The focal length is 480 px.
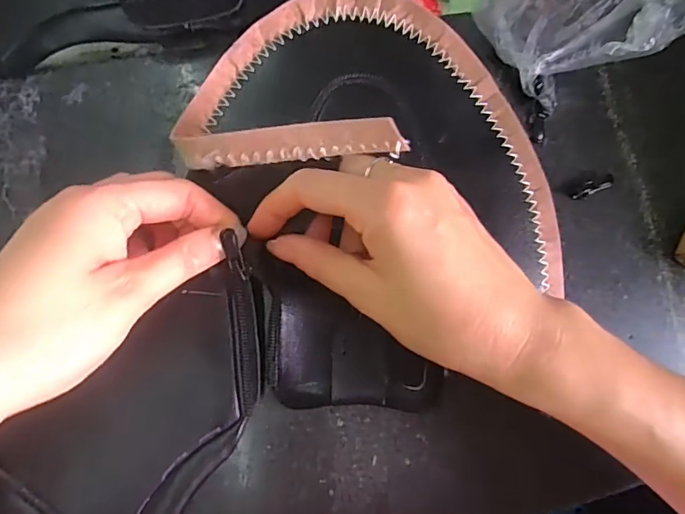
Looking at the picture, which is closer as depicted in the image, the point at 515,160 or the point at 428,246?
the point at 428,246

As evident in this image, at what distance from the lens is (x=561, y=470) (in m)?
0.29

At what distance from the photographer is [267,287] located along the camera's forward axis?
0.25 metres

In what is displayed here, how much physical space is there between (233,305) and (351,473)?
11.1cm

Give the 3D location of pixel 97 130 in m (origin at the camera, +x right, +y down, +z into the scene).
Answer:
(-0.129, -0.067, 0.265)

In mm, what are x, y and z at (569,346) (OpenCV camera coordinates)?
(90, 35, 186)

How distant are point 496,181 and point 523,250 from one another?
0.04 metres

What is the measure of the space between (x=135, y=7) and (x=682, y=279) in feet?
1.15

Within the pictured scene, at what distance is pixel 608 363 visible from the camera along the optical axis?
0.608 feet

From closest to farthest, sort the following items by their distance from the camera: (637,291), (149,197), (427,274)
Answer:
(427,274) < (149,197) < (637,291)

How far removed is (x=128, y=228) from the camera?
0.669 feet

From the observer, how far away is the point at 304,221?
0.24 metres

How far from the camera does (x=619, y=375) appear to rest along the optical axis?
0.602 ft

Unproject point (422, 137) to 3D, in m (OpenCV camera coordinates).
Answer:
(0.046, -0.068, 0.267)

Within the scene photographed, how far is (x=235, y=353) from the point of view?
24.7 cm

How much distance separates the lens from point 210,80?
258 millimetres

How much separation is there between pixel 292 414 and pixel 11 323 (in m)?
0.14

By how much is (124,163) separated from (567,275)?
0.26 m

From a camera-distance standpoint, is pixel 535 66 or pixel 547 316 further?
pixel 535 66

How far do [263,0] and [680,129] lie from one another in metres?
0.27

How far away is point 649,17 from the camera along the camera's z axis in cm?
25.0

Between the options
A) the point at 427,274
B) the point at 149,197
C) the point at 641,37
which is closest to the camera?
the point at 427,274

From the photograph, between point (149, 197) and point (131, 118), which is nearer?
point (149, 197)
